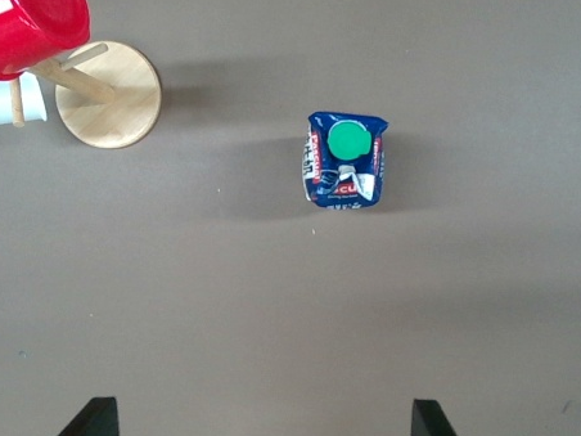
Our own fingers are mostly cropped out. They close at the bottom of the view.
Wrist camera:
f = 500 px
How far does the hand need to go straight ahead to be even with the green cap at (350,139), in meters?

0.259

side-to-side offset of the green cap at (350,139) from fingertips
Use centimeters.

5.5 to the right

